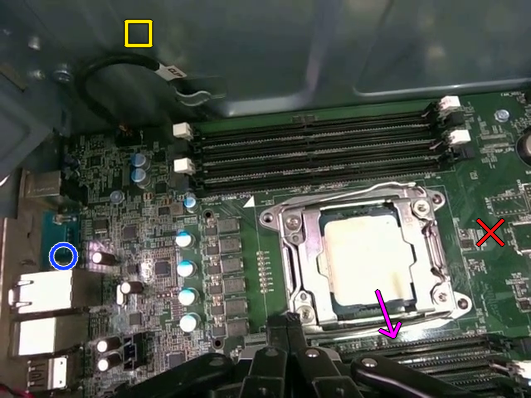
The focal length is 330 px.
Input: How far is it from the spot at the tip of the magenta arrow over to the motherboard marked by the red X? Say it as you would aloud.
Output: Eight centimetres.
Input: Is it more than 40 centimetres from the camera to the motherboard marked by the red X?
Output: No.
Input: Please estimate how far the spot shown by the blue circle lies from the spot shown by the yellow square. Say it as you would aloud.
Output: Twelve centimetres.
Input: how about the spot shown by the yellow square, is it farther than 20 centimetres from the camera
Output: No.
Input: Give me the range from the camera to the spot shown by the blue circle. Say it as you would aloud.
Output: Seventeen centimetres.
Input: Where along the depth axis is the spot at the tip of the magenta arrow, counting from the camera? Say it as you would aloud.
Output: Sixteen centimetres.
